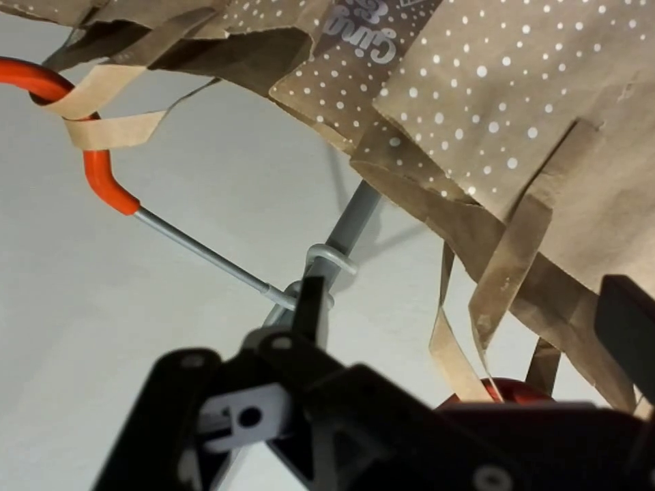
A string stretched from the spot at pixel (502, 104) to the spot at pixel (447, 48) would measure 3.9 centimeters.
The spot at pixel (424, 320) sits 64.5 centimeters from the camera.
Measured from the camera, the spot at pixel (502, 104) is 24.3 centimeters away.
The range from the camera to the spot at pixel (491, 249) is 27.3 centimeters.
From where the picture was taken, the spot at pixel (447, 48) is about 23.5 centimeters away.
